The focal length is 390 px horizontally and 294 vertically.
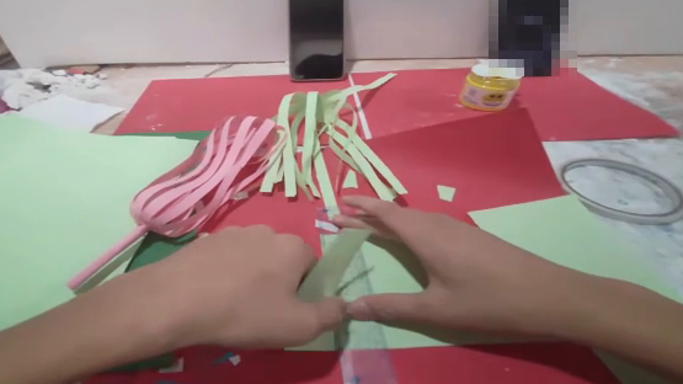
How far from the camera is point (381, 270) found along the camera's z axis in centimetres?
31.3

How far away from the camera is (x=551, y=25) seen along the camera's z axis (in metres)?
0.47

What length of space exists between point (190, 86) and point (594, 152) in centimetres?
49.3

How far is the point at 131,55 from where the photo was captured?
0.55m

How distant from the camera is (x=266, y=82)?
21.70 inches

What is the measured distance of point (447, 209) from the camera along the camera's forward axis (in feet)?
1.18

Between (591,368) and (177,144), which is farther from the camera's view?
(177,144)

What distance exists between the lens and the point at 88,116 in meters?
0.44

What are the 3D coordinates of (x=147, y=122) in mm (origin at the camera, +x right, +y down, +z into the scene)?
(-241, -111, 442)

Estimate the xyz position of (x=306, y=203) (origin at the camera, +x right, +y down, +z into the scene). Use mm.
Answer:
(-33, 13, 352)

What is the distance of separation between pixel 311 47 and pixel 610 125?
0.35m

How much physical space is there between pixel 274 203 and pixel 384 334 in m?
0.15

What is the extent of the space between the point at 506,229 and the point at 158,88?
0.48 metres

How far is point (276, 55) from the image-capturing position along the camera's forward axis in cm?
56.7

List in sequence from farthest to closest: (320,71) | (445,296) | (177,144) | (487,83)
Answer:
(320,71) → (487,83) → (177,144) → (445,296)

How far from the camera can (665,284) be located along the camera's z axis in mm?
323

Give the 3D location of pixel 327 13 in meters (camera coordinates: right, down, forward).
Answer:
(-0.015, -0.312, 0.473)

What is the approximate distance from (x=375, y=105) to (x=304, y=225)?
0.25 metres

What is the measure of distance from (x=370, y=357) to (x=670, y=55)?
654 millimetres

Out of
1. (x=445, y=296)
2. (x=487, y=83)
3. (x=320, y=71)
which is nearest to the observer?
(x=445, y=296)

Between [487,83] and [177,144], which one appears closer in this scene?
[177,144]

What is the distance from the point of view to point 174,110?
470 millimetres

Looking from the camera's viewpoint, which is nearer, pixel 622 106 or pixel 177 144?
pixel 177 144
